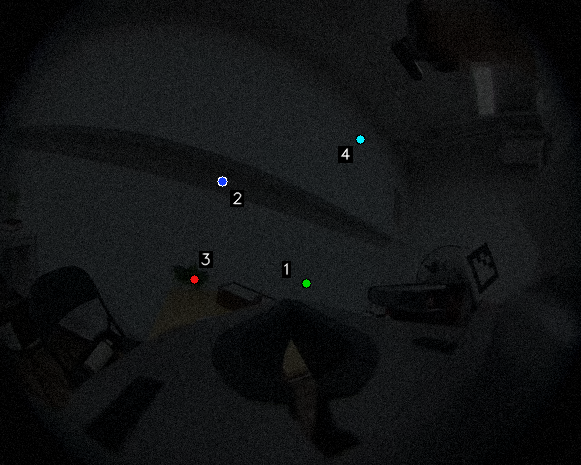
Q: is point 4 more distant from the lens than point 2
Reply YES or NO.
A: YES
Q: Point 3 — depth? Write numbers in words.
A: sixty-seven centimetres
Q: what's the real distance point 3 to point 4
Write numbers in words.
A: one hundred ninety-six centimetres
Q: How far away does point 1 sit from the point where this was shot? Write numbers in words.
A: one hundred twelve centimetres
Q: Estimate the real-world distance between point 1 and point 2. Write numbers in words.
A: one hundred centimetres
